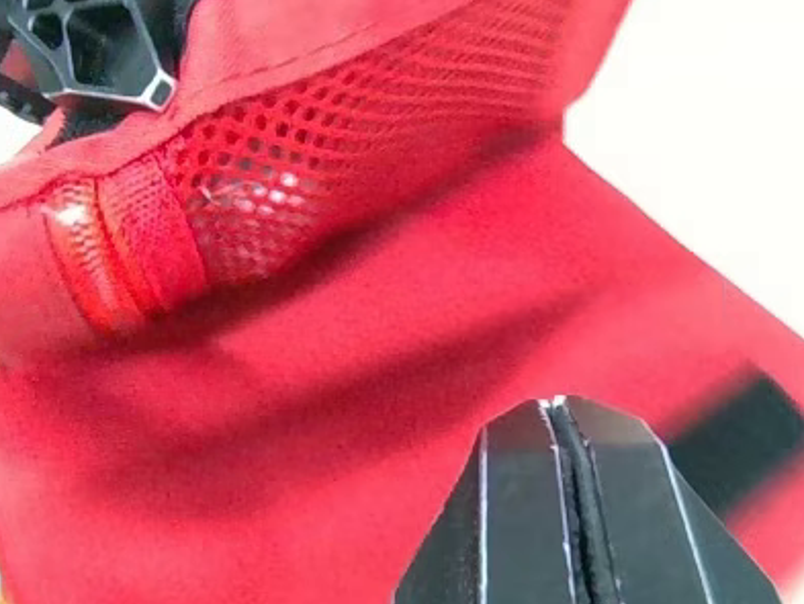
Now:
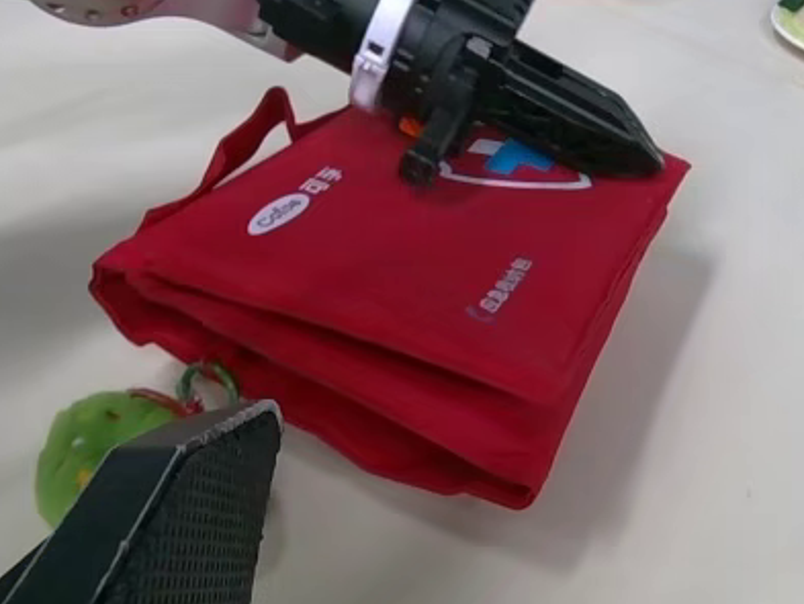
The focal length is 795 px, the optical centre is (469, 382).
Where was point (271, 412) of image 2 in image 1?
on the gripper
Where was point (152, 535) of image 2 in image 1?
on the gripper
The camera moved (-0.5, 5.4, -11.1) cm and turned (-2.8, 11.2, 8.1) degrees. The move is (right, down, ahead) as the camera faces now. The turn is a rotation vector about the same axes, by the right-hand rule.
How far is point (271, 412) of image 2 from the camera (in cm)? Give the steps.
Match in image 1: it moves with the camera, so can't triangulate
Depth by eye ~ 10.0 cm
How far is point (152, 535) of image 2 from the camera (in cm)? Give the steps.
Match in image 1: it moves with the camera, so can't triangulate
Depth by eye ~ 6.6 cm
